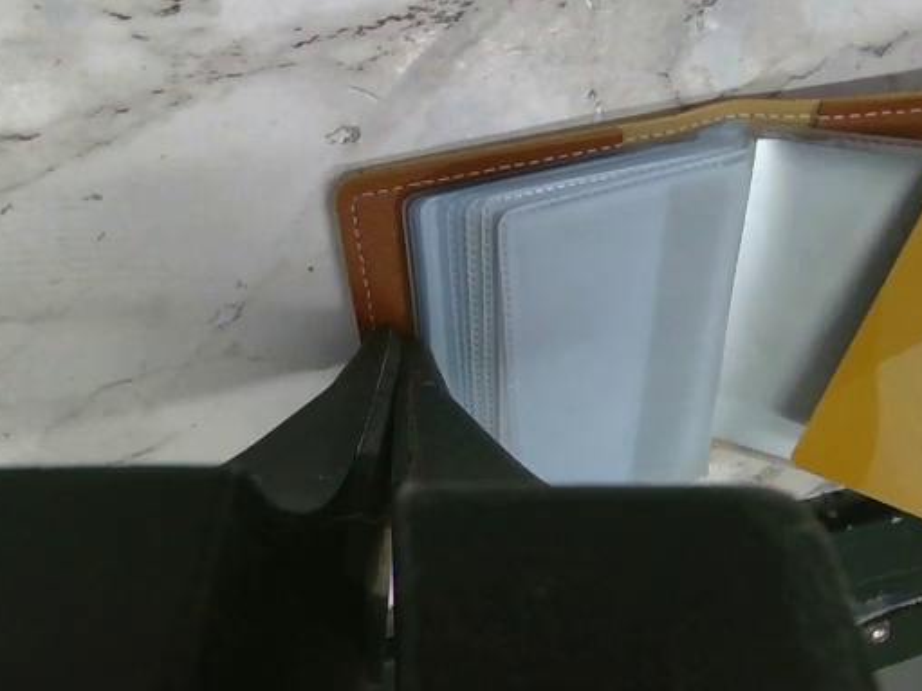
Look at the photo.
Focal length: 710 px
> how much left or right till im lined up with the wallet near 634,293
Right by 5.1 cm.
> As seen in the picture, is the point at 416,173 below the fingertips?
No.
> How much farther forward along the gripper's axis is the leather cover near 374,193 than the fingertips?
1.5 cm.
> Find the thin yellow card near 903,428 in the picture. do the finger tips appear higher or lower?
Higher.
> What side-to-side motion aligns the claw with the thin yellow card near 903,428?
Right by 11.1 cm.
